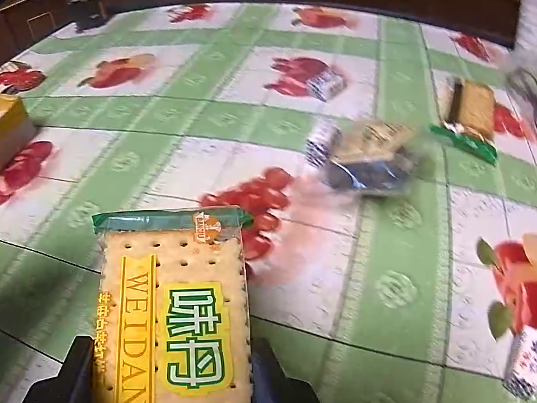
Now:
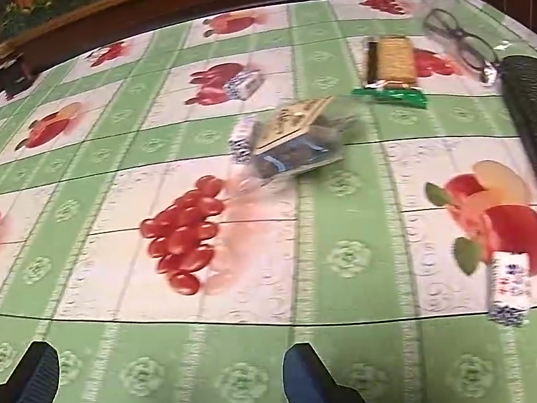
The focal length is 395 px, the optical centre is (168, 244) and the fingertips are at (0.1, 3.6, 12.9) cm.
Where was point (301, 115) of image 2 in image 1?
[385, 139]
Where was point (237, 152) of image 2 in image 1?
[312, 154]
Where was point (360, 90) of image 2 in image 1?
[439, 128]
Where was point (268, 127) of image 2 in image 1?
[349, 139]
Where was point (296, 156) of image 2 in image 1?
[374, 178]
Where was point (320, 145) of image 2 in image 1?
[395, 173]
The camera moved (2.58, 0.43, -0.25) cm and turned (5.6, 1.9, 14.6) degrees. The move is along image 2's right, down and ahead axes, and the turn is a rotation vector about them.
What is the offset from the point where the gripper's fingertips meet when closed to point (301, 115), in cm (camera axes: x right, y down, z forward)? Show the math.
Same point in image 1: (385, 139)
Lens distortion: too large to triangulate
Depth ≈ 21.2 cm
Right of the camera ≈ 7.7 cm
Down from the camera ≈ -7.5 cm
From the fingertips = (right, down, depth) - fingertips = (7.7, -7.5, 21.2) - (0.1, 3.6, 12.9) = (7.6, -11.1, 8.3) cm
Would the fingertips close on that exact spot? no
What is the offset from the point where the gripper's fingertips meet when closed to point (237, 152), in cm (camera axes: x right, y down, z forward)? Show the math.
Same point in image 1: (312, 154)
Lens distortion: too large to triangulate
Depth ≈ 25.6 cm
Right of the camera ≈ 4.6 cm
Down from the camera ≈ -6.1 cm
From the fingertips = (right, down, depth) - fingertips = (4.6, -6.1, 25.6) - (0.1, 3.6, 12.9) = (4.5, -9.7, 12.7) cm
Would the fingertips close on that exact spot? no
